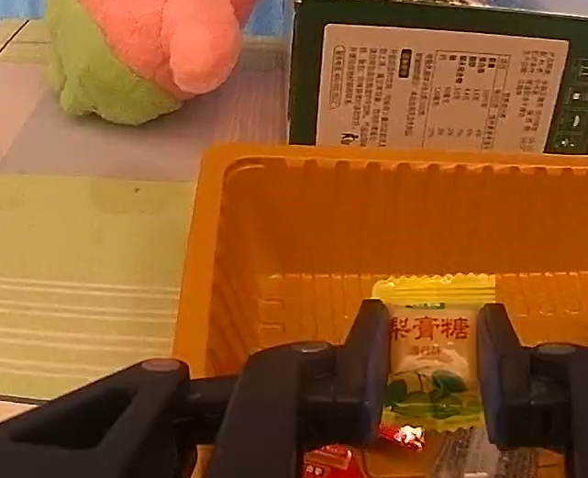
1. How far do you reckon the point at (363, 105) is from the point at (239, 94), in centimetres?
About 15.4 centimetres.
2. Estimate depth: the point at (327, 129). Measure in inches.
Maybe 16.4 inches.
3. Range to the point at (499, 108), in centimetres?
I'd estimate 40.8 centimetres.
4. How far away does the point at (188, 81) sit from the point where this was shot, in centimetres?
Roughly 41.4 centimetres from the viewpoint.
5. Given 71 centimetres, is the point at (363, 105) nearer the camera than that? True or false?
true
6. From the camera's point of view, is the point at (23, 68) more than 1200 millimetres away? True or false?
false
